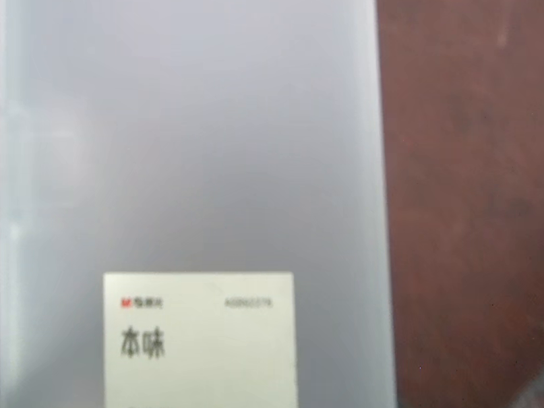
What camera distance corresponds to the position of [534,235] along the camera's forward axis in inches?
4.49

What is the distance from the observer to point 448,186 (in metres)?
0.112

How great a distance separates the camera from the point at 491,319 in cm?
11.4

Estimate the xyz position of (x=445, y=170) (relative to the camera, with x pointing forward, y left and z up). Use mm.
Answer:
(112, -38, 8)

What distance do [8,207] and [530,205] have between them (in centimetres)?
10.9

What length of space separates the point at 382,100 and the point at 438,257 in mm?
35

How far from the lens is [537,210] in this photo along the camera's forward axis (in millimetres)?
114

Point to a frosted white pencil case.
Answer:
(185, 35)

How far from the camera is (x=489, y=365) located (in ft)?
0.377

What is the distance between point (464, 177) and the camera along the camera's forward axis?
11.2 centimetres

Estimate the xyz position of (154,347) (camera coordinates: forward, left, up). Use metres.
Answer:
(0.069, 0.018, -0.020)

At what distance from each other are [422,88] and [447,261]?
37 millimetres

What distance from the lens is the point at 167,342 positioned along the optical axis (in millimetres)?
69

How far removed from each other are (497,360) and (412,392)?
20 mm

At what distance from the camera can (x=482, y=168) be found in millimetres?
112
